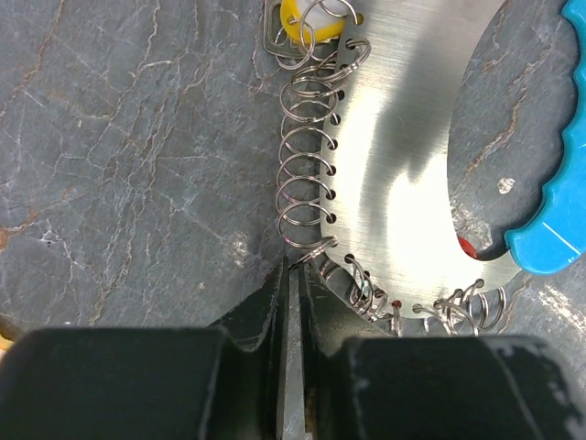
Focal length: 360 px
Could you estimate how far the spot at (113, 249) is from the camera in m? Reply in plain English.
Estimated at 0.153 m.

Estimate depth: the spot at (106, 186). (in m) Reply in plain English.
I'd say 0.149 m.

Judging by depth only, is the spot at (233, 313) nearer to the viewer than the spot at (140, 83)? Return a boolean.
true

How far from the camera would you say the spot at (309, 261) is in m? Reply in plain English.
The depth is 0.152 m.

